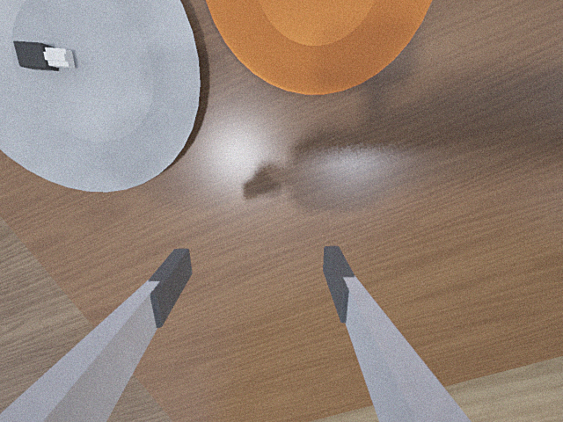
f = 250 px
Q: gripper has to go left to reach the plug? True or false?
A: true
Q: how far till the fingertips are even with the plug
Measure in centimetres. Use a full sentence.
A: Only counting the approach direction, the plug is forward of the fingertip plane by 9.6 centimeters.
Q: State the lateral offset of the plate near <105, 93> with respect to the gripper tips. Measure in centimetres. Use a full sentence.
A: To be in line with the plate near <105, 93>, the fingertips should slide 12.9 centimeters left.
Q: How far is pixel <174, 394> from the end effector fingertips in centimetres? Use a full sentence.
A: Measured from the fingertips, pixel <174, 394> is 31.8 centimeters away.
